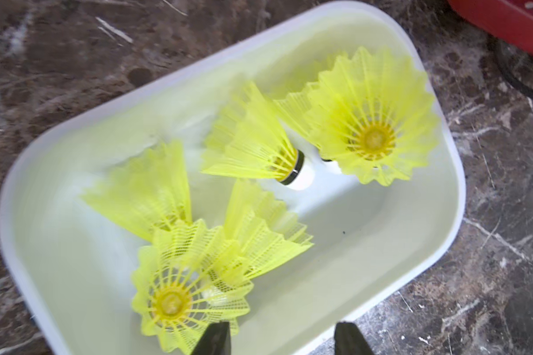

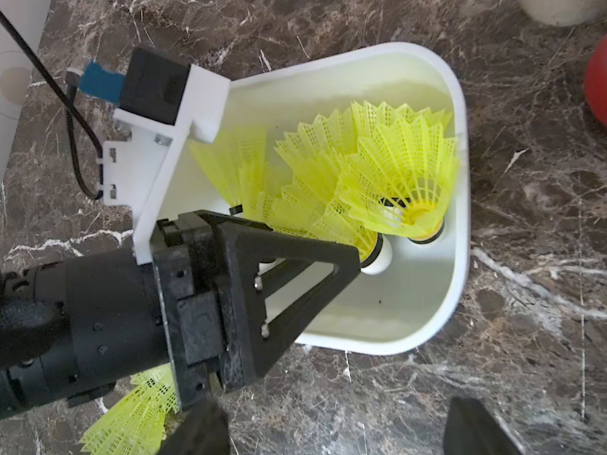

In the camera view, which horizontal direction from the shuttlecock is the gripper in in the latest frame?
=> Left.
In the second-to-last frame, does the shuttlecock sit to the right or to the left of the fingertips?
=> Right.
